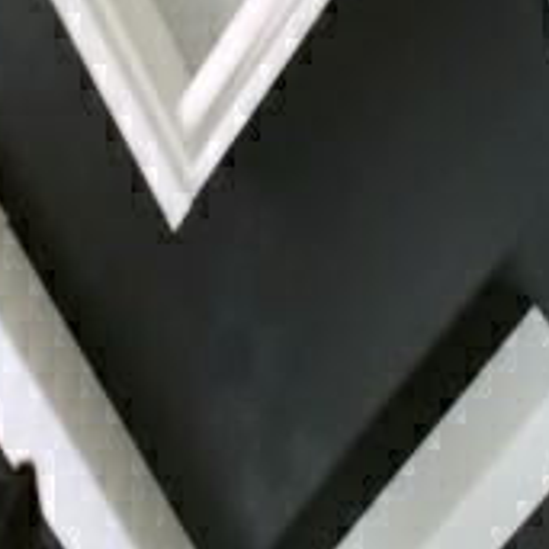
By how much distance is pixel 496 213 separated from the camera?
0.205m

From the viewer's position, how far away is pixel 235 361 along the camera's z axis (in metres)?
0.211

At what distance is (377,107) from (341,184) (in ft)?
0.070

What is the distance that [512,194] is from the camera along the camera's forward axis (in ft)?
0.669

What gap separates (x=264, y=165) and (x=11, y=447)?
10.7 centimetres

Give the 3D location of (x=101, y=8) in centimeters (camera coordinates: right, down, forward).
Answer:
(-4.5, -3.9, 12.8)

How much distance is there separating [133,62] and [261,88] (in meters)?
0.034

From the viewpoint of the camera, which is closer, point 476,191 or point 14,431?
point 14,431

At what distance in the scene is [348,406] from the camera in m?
0.217

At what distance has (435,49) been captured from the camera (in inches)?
7.54

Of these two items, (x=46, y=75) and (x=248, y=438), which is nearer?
(x=46, y=75)

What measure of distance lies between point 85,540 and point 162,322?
0.174 feet

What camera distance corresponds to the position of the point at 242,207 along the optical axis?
19.9 centimetres

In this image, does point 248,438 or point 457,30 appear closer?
point 457,30

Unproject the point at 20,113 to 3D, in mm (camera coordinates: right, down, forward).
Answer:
(-95, -34, 188)

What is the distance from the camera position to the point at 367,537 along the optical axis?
21.9 centimetres

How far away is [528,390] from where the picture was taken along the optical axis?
194mm

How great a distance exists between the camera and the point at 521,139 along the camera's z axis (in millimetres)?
200

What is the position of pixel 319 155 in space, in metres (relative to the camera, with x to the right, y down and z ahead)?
(0.018, -0.026, 0.197)

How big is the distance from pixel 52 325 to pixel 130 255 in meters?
0.033

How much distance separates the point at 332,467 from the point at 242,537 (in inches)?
1.71
